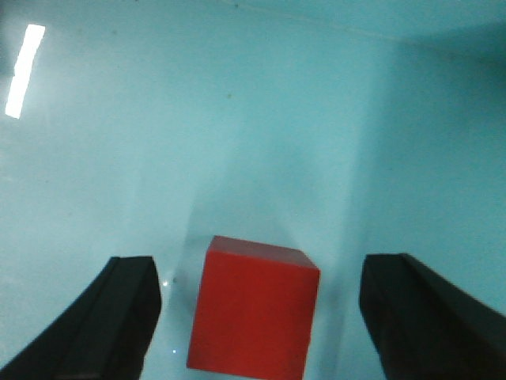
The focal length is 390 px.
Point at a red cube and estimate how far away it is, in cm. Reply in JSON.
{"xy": [257, 304], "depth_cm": 11.8}
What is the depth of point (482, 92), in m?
0.170
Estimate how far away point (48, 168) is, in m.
0.155
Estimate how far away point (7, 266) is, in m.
0.153
